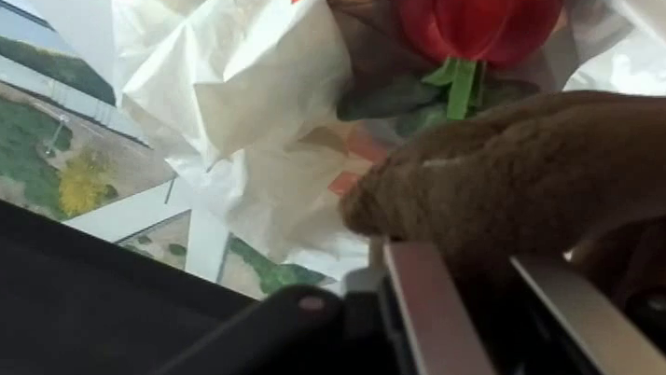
1. Give the depth of pixel (x=366, y=330) relative to the camera. No need to be exact. Don't use digits.
Five inches.
2. Measure pixel (x=304, y=39) to the brown plush toy at pixel (x=603, y=163), straight line. No need to be exact. Don't use digits.
Ten inches.
3. Which is closer: pixel (x=43, y=14), the brown plush toy at pixel (x=603, y=163)?
The brown plush toy at pixel (x=603, y=163).
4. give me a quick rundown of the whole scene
A fuzzy brown object sits on the right, just beyond the gripper, with a red flower-like item above it and crumpled white wrapping beside it. On the left there's a view or picture of greenery crossed by pale white beams. The bottom of the frame is mostly dark, with parts of the gripper showing.
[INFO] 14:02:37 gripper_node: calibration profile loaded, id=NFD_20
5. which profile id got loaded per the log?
NFD_20
6. Give me the depth of pixel (x=468, y=177). No need to be exact. Don't use digits.
Six inches.
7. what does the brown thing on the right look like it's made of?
It looks like a soft, fuzzy plush fabric.
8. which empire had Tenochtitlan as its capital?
The Aztec Empire
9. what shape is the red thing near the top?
It's a rounded, cup-like bloom, similar to a tulip.
